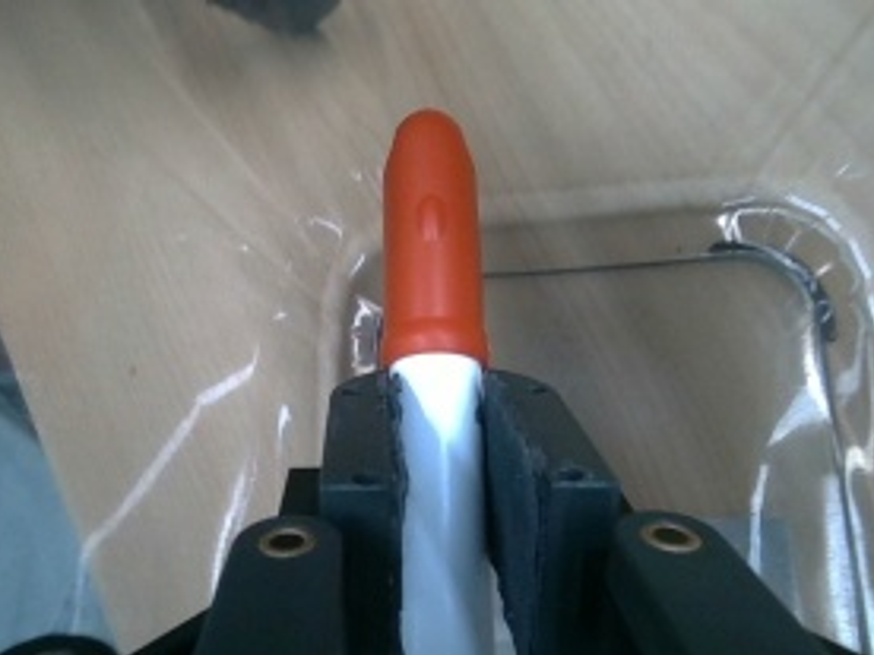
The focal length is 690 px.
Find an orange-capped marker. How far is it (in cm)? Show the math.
Pixel: (432, 232)
Opposite edges: (384, 238), (476, 238)
Span in pixels = 476 − 384 = 92 px
Physical span ≈ 1.6 cm
Depth = focal length × physical span / span in pixels = 690 × 1.6 / 92 = 12.0 cm
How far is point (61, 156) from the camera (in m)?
0.199
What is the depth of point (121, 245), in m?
0.191
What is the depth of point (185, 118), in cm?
19.3
